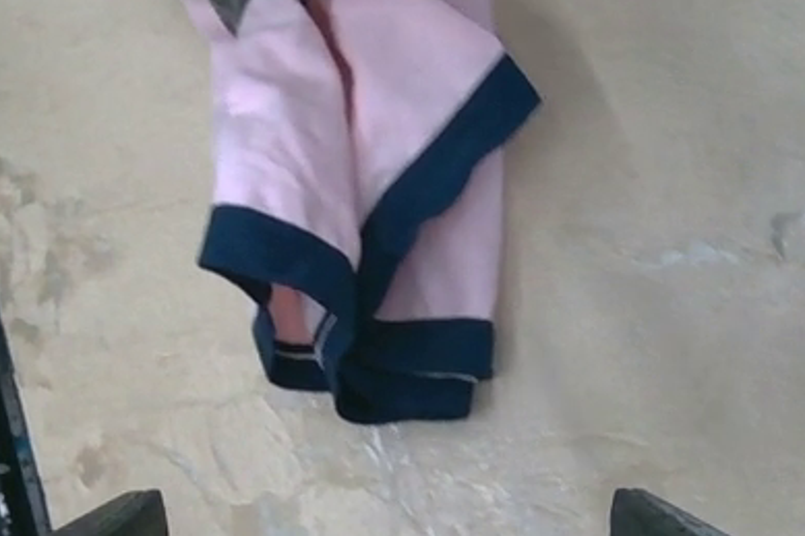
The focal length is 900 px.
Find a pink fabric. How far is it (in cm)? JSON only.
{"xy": [375, 98], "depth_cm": 22.3}
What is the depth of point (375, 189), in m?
0.224
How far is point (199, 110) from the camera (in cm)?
30.4
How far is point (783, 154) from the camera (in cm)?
22.9
